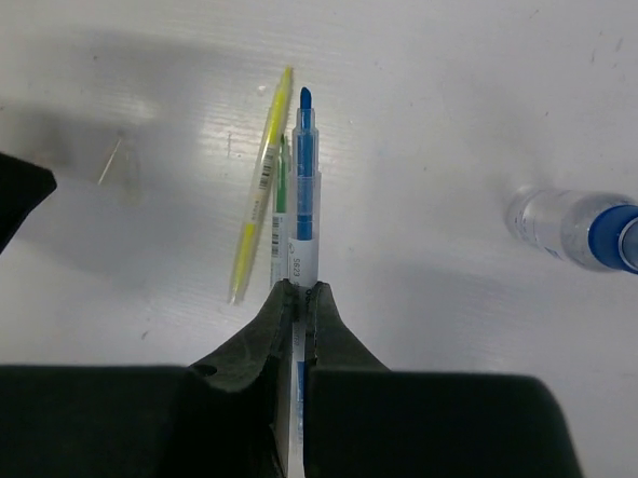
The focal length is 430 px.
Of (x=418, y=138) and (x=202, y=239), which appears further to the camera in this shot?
(x=202, y=239)

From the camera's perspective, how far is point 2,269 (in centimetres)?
29.1

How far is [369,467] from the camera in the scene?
0.097 ft

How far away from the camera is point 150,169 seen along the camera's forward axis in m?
0.266

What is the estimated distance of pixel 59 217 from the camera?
279mm

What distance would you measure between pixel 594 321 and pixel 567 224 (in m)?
0.111

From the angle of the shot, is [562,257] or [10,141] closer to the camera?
[562,257]

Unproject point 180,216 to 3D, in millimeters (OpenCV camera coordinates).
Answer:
(-87, -14, 267)

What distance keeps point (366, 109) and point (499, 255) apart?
113mm

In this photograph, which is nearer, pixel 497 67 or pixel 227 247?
pixel 497 67

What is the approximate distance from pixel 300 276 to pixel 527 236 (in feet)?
0.423

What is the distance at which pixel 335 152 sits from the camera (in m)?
0.249

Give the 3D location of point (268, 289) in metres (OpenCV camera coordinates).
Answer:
(-0.032, 0.032, 0.266)

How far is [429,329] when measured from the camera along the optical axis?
255 millimetres

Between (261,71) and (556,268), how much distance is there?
0.672 feet

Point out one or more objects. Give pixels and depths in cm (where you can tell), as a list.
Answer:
- blue pen (302, 189): 13.1 cm
- small bottle (569, 227): 16.2 cm
- green pen (281, 189)
- yellow pen (259, 192): 25.8 cm

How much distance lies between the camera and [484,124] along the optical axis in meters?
0.235

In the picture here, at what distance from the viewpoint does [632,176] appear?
0.228 m
